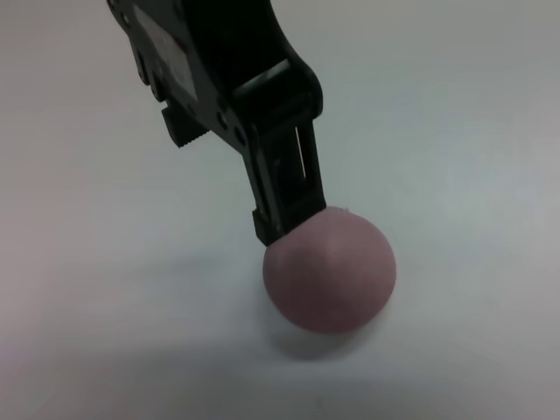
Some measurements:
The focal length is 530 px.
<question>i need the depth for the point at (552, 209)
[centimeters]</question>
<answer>Approx. 29.6cm</answer>
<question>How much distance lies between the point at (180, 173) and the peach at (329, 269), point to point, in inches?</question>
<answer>Approx. 4.4in</answer>
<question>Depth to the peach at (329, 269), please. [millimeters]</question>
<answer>Approx. 283mm</answer>
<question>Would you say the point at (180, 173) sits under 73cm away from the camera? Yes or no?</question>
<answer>Yes</answer>
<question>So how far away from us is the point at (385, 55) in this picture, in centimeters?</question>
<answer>Approx. 32.7cm</answer>
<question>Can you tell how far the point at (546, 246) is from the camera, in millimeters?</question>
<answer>Approx. 292mm</answer>
